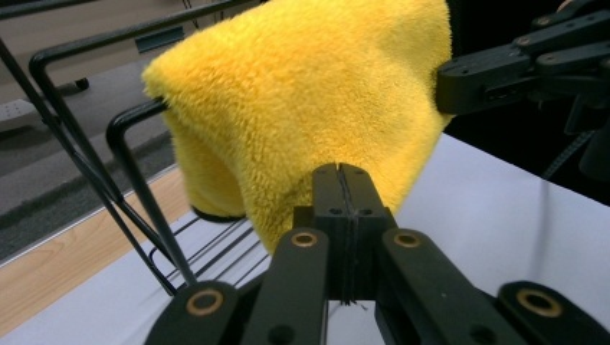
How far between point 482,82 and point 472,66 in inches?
0.43

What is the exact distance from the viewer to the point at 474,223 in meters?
0.391

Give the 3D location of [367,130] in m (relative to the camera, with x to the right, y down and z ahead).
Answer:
(0.028, -0.019, 0.141)

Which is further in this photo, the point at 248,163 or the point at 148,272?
the point at 148,272

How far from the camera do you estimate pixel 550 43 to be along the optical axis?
153mm

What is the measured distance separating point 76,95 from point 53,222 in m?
0.852

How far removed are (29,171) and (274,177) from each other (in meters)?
1.562

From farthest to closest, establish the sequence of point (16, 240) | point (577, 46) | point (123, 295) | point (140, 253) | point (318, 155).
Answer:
point (16, 240)
point (123, 295)
point (140, 253)
point (577, 46)
point (318, 155)

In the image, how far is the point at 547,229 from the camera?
38.8cm

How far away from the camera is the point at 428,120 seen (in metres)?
0.163

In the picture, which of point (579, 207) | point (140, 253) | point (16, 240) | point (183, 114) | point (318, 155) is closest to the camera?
point (183, 114)

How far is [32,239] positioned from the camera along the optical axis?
3.414ft

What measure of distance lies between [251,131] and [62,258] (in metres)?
0.366

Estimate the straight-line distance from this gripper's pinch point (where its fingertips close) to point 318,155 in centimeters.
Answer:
2.1

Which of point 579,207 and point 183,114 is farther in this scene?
point 579,207

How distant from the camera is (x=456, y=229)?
38.3 centimetres

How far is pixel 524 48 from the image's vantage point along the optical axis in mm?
155

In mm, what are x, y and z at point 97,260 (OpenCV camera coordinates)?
(-235, 100, 350)

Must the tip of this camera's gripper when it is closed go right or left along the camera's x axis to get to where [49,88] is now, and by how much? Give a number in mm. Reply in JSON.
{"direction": "left", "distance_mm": 97}

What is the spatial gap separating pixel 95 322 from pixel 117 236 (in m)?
0.112

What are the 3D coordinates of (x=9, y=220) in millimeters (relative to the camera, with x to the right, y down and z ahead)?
(-1031, 167, 1080)

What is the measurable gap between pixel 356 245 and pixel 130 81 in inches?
79.96

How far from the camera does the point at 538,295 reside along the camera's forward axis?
55mm

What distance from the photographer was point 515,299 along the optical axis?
53 mm

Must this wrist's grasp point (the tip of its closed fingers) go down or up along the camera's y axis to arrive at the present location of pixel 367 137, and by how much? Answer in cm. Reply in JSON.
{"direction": "up", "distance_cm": 2.4}

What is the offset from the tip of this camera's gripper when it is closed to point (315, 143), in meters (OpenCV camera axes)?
(-0.005, -0.019, 0.013)

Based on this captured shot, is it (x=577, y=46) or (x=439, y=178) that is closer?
(x=577, y=46)
